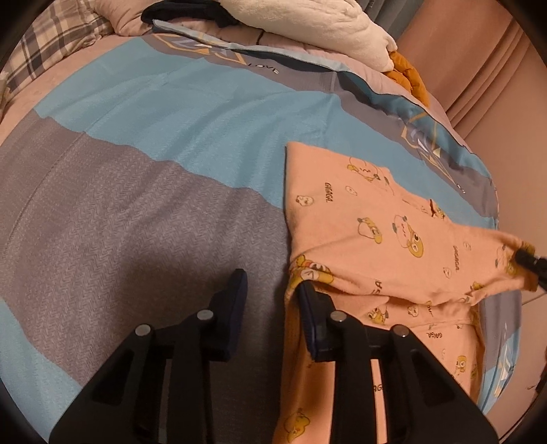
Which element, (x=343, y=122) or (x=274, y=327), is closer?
(x=274, y=327)

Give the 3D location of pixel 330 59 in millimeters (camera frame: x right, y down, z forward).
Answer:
(127, -370, 352)

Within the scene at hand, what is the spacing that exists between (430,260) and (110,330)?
285 millimetres

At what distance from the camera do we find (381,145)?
0.293m

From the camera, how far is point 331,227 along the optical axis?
0.145 m

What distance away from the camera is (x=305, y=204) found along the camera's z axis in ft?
0.509

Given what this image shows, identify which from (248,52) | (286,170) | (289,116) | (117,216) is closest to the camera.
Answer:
(117,216)

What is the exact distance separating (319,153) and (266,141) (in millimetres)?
55

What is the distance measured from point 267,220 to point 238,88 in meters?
0.205

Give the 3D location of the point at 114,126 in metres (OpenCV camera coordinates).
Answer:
(-0.152, -0.093, 0.141)

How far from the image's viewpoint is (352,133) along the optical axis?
0.270 metres

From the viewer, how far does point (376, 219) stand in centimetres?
17.4

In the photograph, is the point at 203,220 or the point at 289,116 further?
the point at 289,116

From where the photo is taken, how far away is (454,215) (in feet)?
0.974

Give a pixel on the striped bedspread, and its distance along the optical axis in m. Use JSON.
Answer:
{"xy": [154, 113], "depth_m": 0.165}

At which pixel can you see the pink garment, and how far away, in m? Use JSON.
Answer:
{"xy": [376, 219], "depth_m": 0.174}

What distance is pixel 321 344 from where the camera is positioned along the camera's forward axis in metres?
0.069

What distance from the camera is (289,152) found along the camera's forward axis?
188mm

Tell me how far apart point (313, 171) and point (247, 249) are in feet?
0.320
